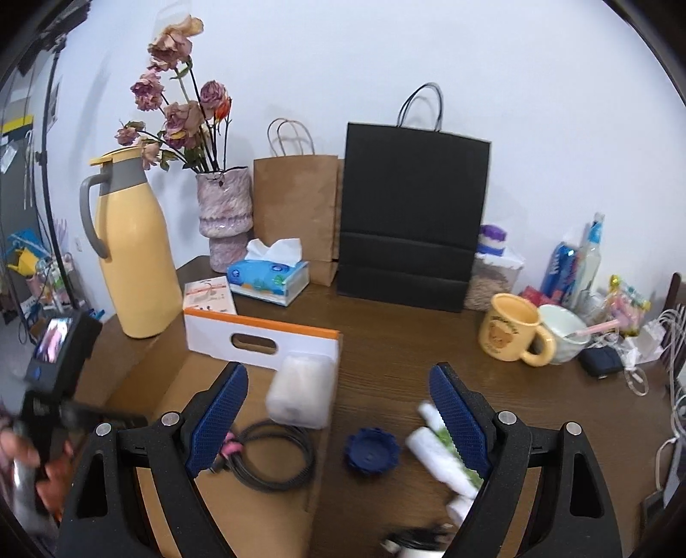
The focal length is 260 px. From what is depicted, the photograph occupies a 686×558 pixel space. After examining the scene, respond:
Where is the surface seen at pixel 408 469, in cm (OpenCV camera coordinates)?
(7.1, 18.1, 21.8)

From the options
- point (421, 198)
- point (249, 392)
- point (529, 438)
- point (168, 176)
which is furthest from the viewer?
point (168, 176)

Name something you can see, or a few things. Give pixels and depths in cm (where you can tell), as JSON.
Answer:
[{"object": "cable", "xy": [274, 455]}, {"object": "blue round lid", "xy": [370, 450], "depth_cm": 23.5}, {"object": "white cup", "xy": [562, 330]}, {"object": "container", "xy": [299, 391], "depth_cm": 26.0}, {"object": "yellow mug", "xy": [509, 330], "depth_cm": 33.4}, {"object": "yellow jug", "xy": [137, 257], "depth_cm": 31.2}]

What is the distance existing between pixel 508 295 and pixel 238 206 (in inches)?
22.08

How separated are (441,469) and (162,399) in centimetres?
33.4

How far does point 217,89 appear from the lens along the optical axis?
1.037 feet

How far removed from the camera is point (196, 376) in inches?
12.11

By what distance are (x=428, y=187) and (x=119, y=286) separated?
52.8cm

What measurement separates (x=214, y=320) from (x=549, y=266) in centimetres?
69.7

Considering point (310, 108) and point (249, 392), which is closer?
point (249, 392)

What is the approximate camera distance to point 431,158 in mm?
376

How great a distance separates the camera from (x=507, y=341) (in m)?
0.34

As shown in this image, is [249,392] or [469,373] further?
[469,373]

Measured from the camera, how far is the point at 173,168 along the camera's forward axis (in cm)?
60.7

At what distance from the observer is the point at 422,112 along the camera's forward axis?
16.45 inches

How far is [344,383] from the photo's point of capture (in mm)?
324

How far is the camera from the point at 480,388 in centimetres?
31.2

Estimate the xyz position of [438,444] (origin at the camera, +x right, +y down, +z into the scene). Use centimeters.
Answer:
(10.0, 15.3, 22.0)
